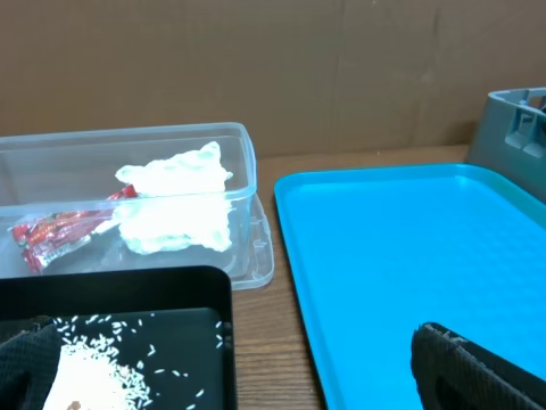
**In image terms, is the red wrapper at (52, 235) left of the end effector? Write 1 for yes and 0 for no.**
1

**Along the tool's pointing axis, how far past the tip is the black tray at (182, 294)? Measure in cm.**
18 centimeters

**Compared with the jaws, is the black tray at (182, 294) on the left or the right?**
left

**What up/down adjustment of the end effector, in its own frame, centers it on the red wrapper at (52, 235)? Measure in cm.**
8 centimeters down

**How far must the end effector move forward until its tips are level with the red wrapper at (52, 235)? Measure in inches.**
8 inches

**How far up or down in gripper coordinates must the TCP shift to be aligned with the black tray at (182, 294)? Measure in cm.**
14 centimeters down

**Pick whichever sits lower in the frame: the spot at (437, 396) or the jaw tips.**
the spot at (437, 396)

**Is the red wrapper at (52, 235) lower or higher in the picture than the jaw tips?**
higher

